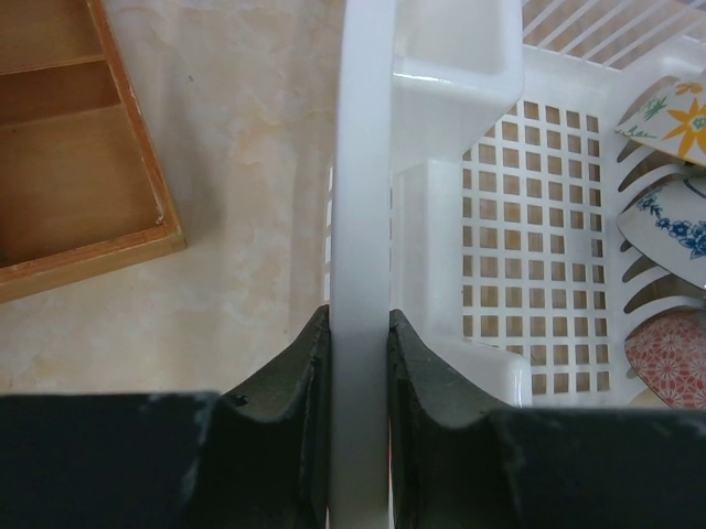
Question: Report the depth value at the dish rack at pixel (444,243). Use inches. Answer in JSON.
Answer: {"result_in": 10.6}

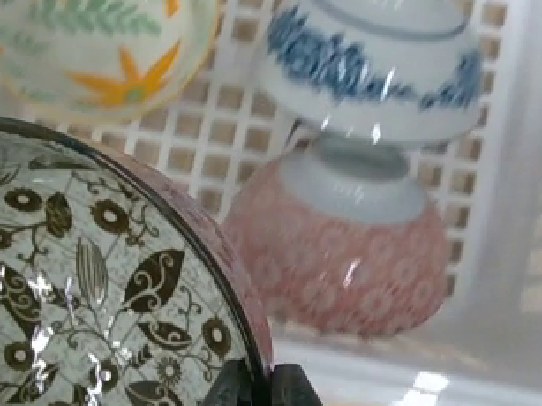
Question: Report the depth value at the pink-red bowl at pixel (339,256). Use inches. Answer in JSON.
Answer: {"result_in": 11.5}

